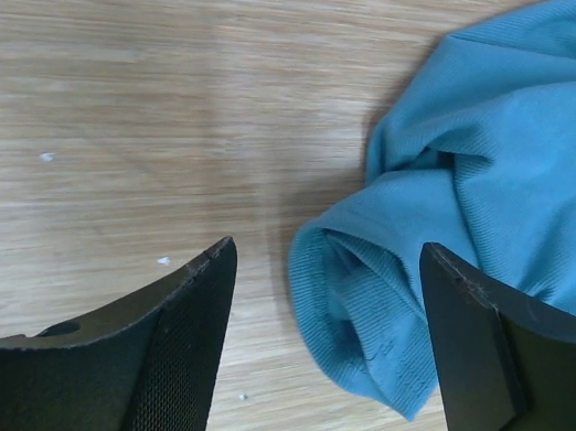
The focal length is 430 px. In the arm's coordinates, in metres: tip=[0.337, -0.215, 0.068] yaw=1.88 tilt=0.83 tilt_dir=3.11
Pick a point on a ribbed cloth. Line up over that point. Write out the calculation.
Ribbed cloth: at (532, 151)
Spot straight below the gripper: (302, 230)
Offset right in the picture ≈ 0.106 m
Offset up in the picture ≈ 0.033 m
Picture right, in the arm's axes = (cos(yaw), sin(yaw)) = (cos(1.88), sin(1.88)) = (-0.304, 0.953)
Picture up, in the arm's axes = (-sin(yaw), cos(yaw)) = (-0.953, -0.304)
Move = offset right × picture right + offset up × picture up = 0.106 × (-0.304, 0.953) + 0.033 × (-0.953, -0.304) = (-0.064, 0.091) m
Target = tip + move = (0.337, -0.215) + (-0.064, 0.091) = (0.273, -0.124) m
Distance to move = √((-0.064)² + 0.091²) = 0.111 m
Lined up already (within 0.02 m)? 0.111 ≥ 0.02, so no
